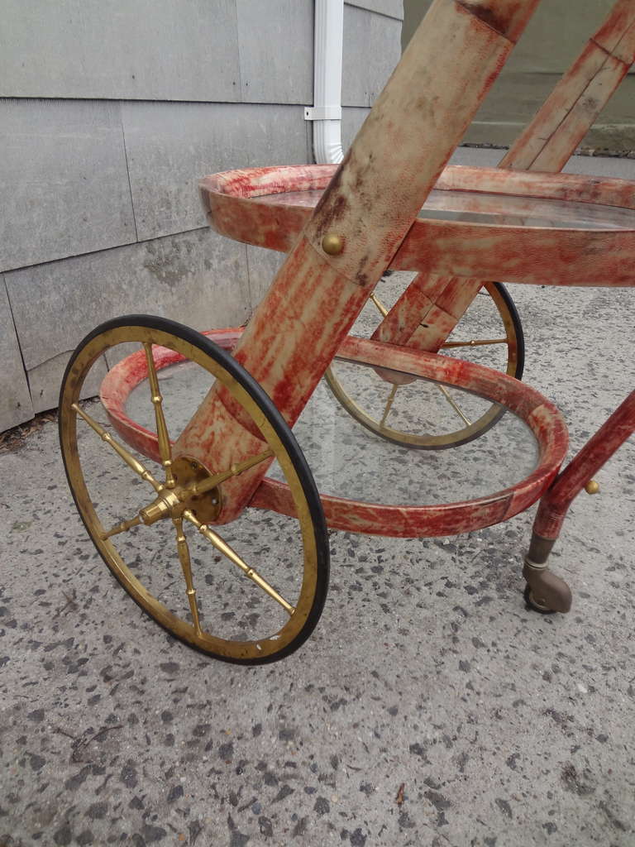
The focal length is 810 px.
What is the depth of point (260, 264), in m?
1.583
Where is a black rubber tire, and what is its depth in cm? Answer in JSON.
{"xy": [283, 437], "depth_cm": 62.3}
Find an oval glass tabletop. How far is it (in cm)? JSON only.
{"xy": [369, 450], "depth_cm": 105.8}
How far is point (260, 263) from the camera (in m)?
1.580
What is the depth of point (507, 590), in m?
0.895
